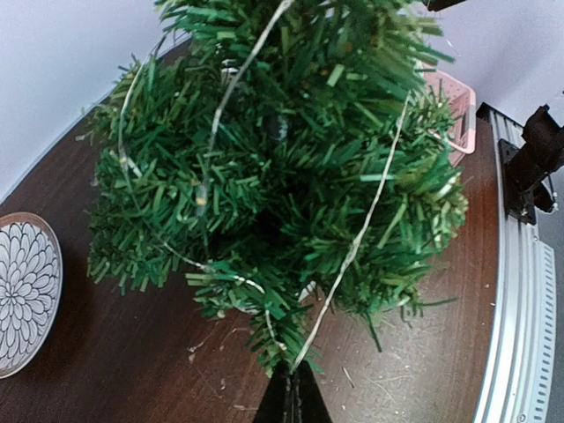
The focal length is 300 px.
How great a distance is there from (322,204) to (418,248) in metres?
0.039

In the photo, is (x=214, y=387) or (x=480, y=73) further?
(x=480, y=73)

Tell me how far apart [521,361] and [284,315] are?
36.0 centimetres

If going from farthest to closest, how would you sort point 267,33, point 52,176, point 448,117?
point 52,176
point 448,117
point 267,33

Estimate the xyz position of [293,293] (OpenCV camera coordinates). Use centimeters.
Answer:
(0.1, 2.9, 11.8)

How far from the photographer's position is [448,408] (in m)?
0.242

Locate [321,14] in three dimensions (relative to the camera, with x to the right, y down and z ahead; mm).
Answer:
(10, -66, 79)

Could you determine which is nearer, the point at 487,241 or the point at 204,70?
the point at 204,70

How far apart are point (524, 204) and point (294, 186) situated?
0.477 metres

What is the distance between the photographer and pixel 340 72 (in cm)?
8.4

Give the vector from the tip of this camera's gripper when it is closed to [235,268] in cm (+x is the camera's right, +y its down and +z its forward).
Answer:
(-2.2, -3.5, 1.9)

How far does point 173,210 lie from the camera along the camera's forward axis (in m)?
0.103

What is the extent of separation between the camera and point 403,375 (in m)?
0.261

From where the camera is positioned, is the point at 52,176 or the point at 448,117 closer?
the point at 448,117

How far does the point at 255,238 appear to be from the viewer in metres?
0.123

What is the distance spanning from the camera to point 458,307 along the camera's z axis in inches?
11.99

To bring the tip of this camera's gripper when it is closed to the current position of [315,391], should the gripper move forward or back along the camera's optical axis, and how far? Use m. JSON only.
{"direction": "back", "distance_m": 0.021}

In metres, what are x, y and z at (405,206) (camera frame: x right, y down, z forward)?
(0.040, -0.005, 0.099)

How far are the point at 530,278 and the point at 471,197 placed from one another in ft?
0.508

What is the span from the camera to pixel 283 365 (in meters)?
0.086

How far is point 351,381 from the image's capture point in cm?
25.7

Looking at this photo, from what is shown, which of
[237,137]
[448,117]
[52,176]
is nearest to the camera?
[237,137]

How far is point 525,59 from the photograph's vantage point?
0.420 m

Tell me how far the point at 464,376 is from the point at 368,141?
306 mm

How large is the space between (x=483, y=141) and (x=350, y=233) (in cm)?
53.7

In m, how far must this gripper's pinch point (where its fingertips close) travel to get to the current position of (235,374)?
0.191

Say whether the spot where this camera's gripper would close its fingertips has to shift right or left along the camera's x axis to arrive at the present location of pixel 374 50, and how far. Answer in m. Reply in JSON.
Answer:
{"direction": "right", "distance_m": 0.024}
